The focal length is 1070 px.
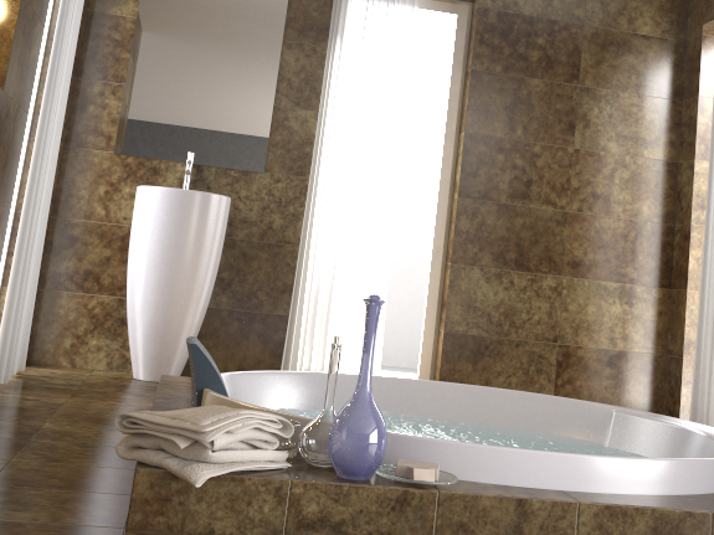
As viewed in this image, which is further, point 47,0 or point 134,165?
point 134,165

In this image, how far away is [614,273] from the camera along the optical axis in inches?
235

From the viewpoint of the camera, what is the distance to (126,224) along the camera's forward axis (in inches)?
219

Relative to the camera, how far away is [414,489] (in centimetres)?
253

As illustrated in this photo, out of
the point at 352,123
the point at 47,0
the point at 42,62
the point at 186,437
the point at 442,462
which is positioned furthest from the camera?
the point at 352,123

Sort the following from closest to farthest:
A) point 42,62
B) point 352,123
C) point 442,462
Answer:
point 442,462 < point 42,62 < point 352,123

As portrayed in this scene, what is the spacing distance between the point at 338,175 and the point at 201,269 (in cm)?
91

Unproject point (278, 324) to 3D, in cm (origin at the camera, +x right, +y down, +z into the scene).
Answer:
(-40, 28, 569)

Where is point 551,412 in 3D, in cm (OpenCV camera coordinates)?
(76, 55, 429)

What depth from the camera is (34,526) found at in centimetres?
237

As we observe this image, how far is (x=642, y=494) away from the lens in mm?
2773

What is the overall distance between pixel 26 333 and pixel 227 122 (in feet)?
4.79

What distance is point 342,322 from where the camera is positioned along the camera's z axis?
5.74 metres

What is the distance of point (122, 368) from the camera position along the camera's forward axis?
220 inches

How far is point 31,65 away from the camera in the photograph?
4.20m

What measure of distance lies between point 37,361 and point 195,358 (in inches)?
98.0

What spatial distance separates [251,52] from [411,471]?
11.7 ft

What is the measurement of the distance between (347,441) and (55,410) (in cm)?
185

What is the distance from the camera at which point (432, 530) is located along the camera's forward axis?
253 centimetres

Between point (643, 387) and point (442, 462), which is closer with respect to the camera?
point (442, 462)

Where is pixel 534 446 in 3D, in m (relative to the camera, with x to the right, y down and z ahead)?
(0.61, 0.60, 3.82)

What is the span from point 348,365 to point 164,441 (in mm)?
3243

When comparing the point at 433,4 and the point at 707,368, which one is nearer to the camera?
the point at 707,368
